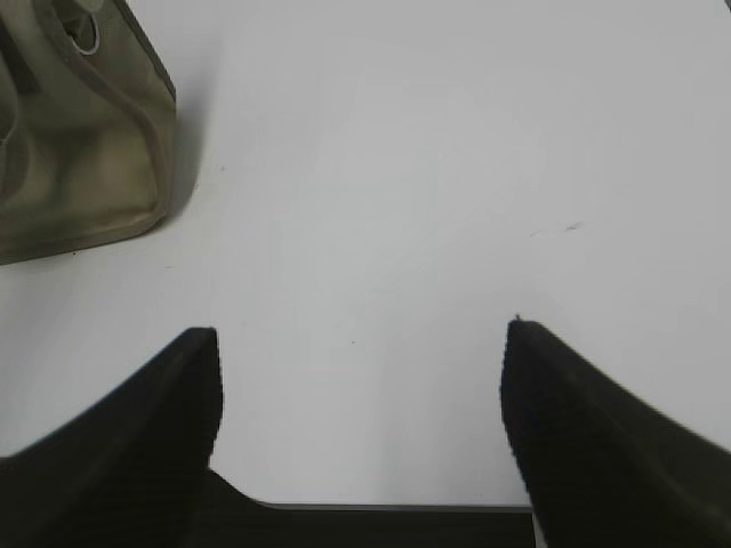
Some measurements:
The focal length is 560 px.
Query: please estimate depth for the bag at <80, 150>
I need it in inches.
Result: About 15.6in.
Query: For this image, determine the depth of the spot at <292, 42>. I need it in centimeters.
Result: About 55.5cm.
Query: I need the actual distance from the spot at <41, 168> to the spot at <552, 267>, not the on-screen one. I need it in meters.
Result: They're about 0.347m apart.
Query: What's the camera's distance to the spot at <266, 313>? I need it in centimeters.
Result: I'd say 37.8cm.
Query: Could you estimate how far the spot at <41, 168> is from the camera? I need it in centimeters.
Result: Approximately 38.1cm.
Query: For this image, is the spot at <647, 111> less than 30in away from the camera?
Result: Yes.
